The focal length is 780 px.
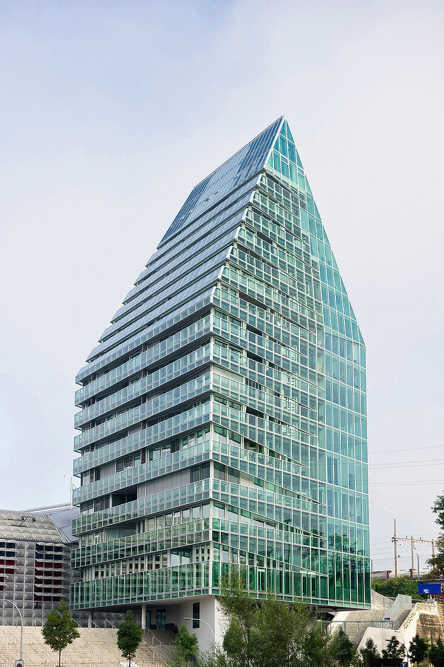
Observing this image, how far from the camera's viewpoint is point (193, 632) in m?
79.4

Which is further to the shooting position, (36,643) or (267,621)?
(36,643)

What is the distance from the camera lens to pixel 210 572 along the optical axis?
74.4 m

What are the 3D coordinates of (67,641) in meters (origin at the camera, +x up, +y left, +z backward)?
(-28.27, 14.18, -71.75)

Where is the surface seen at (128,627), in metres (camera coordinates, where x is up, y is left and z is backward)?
(-28.23, 8.98, -74.88)

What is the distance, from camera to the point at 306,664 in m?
40.3

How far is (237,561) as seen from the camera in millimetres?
76625

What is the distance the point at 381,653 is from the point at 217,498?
73.9 ft

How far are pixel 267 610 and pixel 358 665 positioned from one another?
20.3 m

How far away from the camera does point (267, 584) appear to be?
78.1 m

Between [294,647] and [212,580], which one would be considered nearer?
[294,647]

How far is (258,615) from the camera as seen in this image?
149ft

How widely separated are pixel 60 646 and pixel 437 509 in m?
38.9

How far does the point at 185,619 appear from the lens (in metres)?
76.0

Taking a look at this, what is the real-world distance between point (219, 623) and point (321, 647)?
35.3 meters

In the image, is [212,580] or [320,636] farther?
[212,580]

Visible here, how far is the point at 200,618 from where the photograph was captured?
78.4 metres

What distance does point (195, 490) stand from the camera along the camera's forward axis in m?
78.8

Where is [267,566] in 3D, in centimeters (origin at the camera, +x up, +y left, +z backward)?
(-2364, -464, -7919)

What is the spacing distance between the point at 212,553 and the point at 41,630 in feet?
62.0

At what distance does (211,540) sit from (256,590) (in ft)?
23.6
